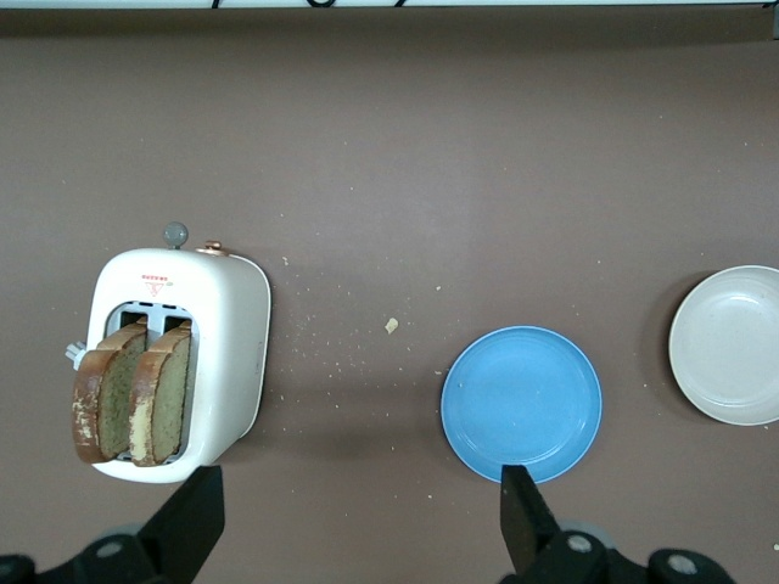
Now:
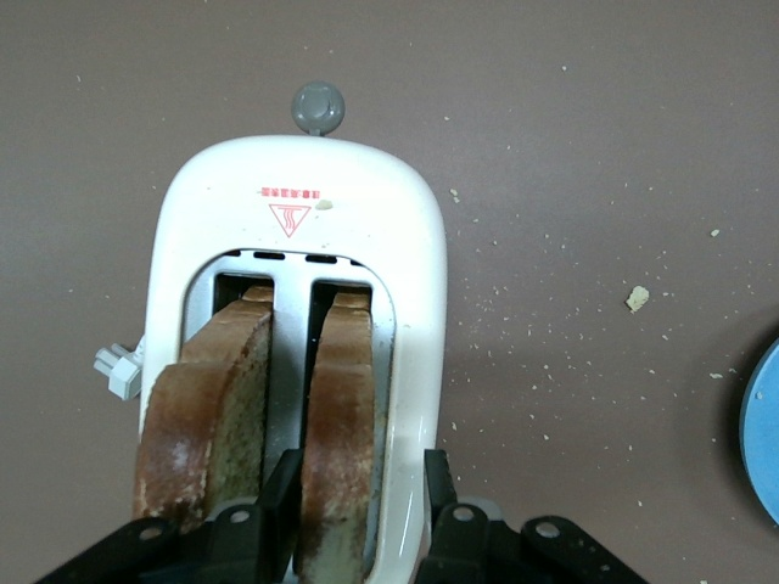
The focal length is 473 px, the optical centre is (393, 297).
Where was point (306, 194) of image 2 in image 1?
[161, 278]
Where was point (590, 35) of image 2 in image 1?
[367, 170]
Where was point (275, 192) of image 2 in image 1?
[148, 277]
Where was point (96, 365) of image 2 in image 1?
[67, 354]
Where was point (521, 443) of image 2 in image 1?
[322, 409]
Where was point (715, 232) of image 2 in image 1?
[438, 288]
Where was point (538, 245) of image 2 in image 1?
[334, 291]
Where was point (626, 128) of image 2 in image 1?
[387, 224]
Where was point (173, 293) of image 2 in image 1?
[101, 320]
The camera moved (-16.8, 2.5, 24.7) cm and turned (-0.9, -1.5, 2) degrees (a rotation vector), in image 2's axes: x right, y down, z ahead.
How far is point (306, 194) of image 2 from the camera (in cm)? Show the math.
In image 1: (161, 278)
Lens distortion: small
With the camera's turn undone = (161, 278) rotated by (0.9, 1.5, -2) degrees = (175, 279)
Parallax in x = 175 - 306 = -131 px
Pixels from centre = 175 - 393 = -218 px
Depth = (focal length * move right - pixels from centre * move ahead) / parallax = (473 * (-16.8) - (-218) * 24.7) / (-131) = (-7946.4 - (-5384.6)) / (-131) = -2561.8 / (-131) = 19.6 cm
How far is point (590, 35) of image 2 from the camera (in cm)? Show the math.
In image 1: (367, 170)
Lens distortion: small
With the camera's turn undone = (367, 170) rotated by (0.9, 1.5, -2) degrees = (375, 163)
Parallax in x = 375 - 590 = -215 px
Pixels from centre = 375 - 393 = -18 px
Depth = (focal length * move right - pixels from centre * move ahead) / parallax = (473 * (-16.8) - (-18) * 24.7) / (-215) = (-7946.4 - (-444.6)) / (-215) = -7501.8 / (-215) = 34.9 cm
